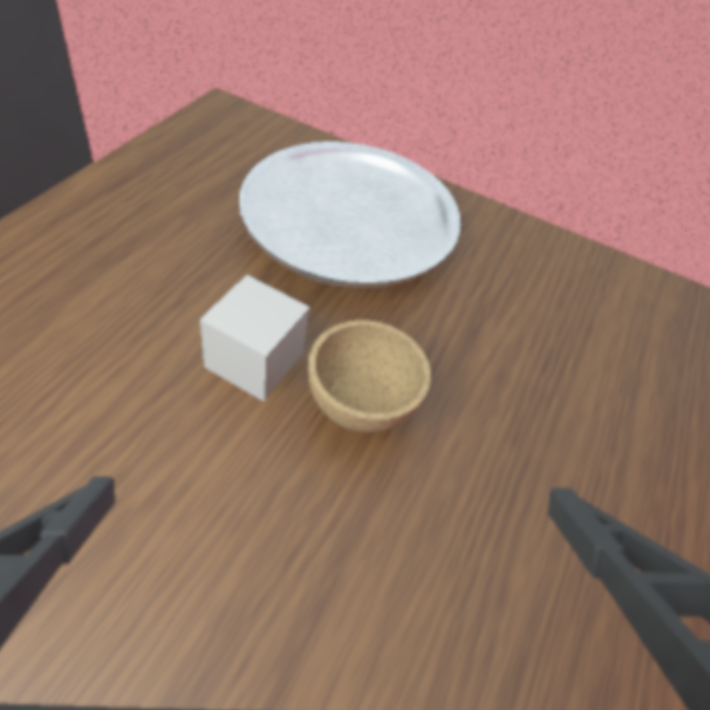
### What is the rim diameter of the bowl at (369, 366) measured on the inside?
7.3 centimeters

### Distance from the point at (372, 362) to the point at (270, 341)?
8.7 centimeters

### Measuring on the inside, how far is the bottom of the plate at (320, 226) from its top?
2.0 centimeters

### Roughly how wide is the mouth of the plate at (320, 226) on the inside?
18.9 centimeters

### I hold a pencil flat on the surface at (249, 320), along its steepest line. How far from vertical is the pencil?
90 degrees

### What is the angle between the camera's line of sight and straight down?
39 degrees

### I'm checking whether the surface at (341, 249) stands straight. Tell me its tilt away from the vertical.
90 degrees

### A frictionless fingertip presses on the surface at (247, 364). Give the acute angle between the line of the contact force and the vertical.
90 degrees

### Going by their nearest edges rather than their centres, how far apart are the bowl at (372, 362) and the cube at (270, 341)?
1.6 centimeters

